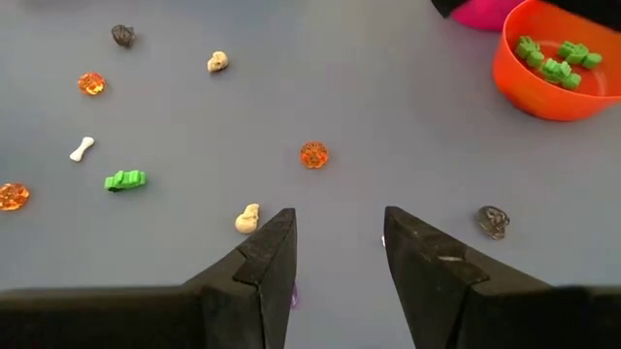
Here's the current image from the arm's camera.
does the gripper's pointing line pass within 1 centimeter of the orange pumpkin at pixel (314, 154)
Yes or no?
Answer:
no
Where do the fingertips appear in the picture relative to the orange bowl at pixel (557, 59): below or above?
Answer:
below
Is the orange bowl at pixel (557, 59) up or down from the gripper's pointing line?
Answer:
up
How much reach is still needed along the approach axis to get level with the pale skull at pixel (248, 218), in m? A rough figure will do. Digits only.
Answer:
0.12
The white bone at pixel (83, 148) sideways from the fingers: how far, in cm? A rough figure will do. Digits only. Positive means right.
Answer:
-22
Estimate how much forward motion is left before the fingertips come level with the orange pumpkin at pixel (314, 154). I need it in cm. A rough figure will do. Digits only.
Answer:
16
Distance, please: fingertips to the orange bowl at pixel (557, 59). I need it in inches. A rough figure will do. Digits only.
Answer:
13
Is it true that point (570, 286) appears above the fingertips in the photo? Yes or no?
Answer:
no
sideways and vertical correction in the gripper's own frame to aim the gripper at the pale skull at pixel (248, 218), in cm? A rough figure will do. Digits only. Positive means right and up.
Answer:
-6, -6
